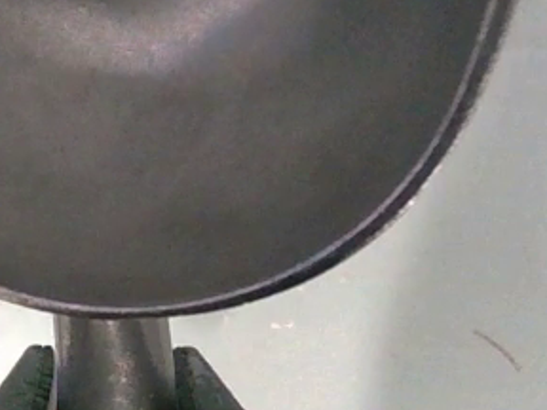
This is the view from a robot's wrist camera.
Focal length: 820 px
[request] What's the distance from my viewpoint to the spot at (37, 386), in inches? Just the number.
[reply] 4.6
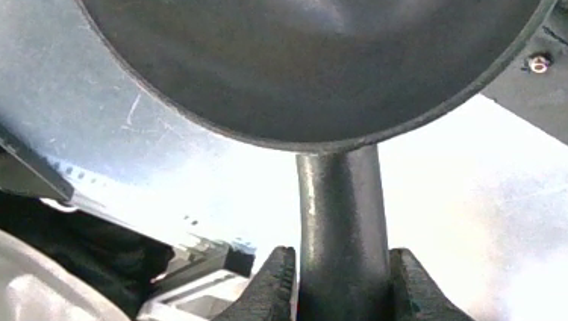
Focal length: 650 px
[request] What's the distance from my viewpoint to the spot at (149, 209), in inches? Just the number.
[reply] 24.8
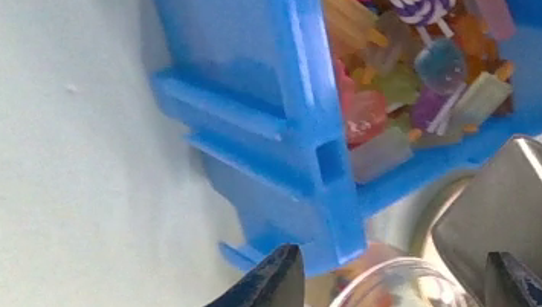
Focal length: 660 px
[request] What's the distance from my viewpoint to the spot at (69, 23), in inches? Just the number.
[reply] 9.6
